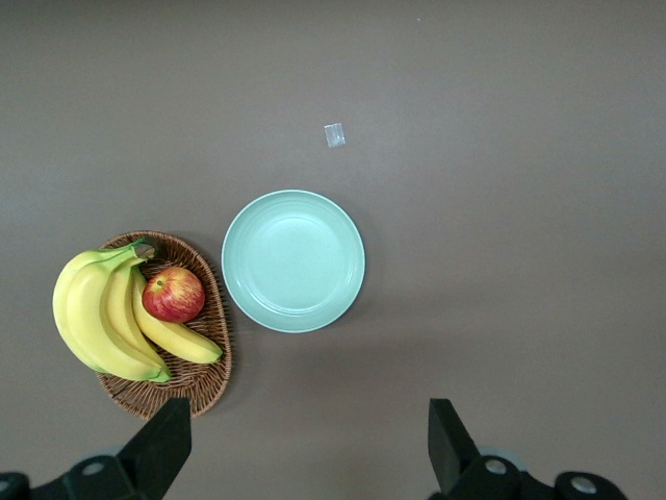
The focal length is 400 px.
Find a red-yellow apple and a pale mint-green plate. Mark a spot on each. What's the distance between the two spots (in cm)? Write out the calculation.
Red-yellow apple: pixel (174, 296), depth: about 51.8 cm
Pale mint-green plate: pixel (292, 249), depth: about 56.8 cm
Offset across the image: about 16.0 cm
Depth offset = 56.8 - 51.8 = 5.0 cm
Total distance = sqrt(offset across the image^2 + depth offset^2) = sqrt(16.0^2 + 5.0^2) = 16.8 cm
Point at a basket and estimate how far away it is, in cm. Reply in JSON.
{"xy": [198, 382], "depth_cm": 59.2}
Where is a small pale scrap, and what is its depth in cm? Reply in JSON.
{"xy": [334, 130], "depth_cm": 55.4}
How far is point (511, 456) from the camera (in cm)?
58.2
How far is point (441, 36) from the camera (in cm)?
53.2
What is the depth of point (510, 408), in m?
0.58
